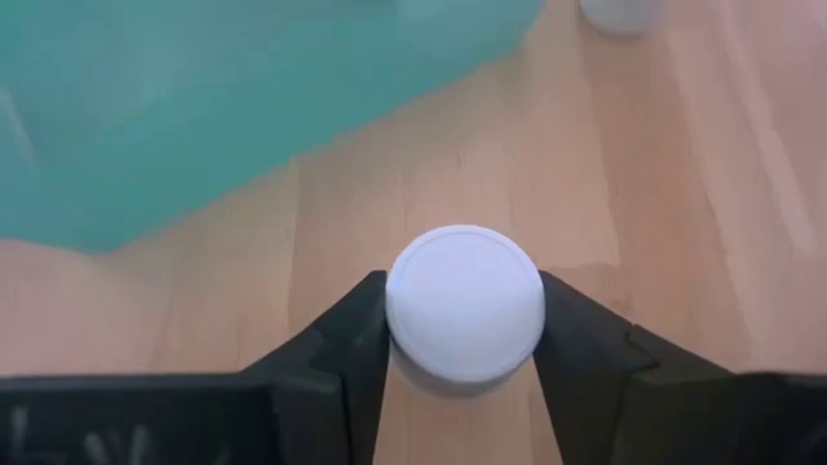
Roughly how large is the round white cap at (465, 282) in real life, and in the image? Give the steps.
Actual span: about 3.5 cm
Endpoints: (465, 226), (465, 382)
Apparent span = 382 - 226 = 156 px
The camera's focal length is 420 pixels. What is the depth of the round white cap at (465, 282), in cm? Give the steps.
Depth = focal length * actual span / apparent span = 420 * 3.5 / 156 = 9.4 cm
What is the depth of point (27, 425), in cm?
3.6
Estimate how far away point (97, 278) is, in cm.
16.7
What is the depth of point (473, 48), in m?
0.193
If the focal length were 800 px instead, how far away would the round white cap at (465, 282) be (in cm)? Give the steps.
Depth = focal length * actual span / apparent span = 800 * 3.5 / 156 = 17.9 cm
